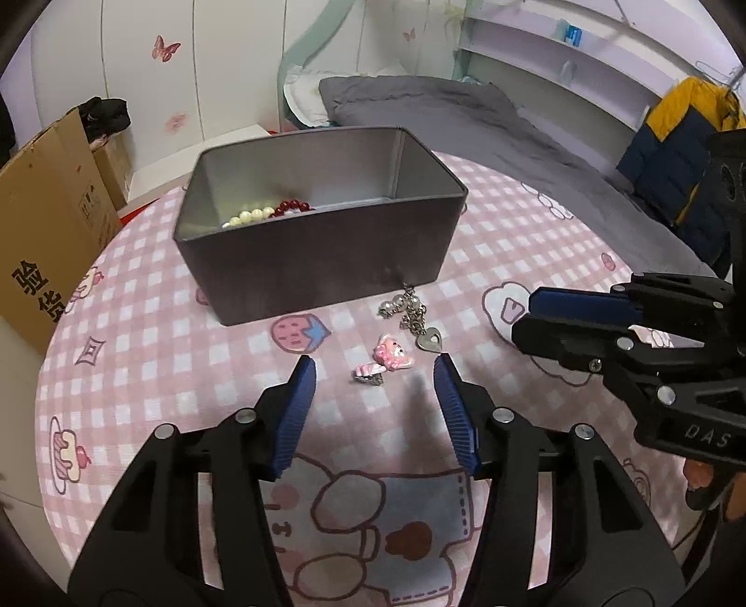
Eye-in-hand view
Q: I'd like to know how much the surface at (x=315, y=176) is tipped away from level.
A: 89 deg
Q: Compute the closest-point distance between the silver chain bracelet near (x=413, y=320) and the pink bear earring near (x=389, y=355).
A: 1.0 cm
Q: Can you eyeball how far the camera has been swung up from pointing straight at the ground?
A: 35 deg
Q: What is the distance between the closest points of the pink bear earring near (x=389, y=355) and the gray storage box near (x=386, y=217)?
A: 2.5 cm
